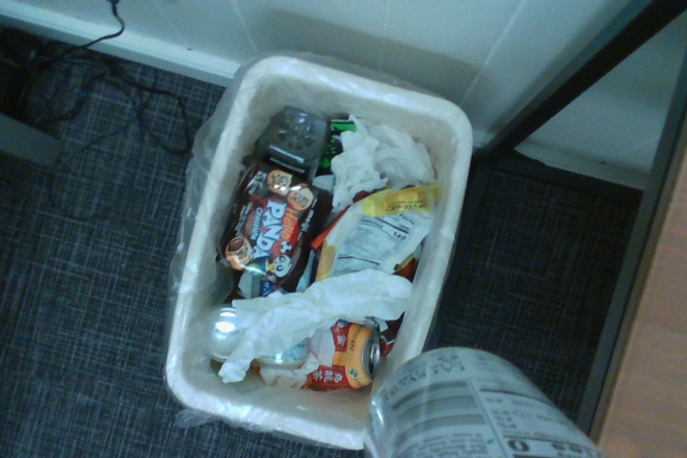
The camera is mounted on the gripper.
Question: How far off is the can at column 348, row 353 from whoever took this picture (mm)? Reply in plain English.
Answer: Roughly 723 millimetres from the viewpoint.

Question: need width of the can at column 348, row 353
[mm] Reply in plain English.
Answer: Best guess: 67 millimetres.

Question: If I'm looking through this camera, how far away is the bin at column 276, row 83 (mm)? Reply in plain English.
Answer: I'd say 642 millimetres.

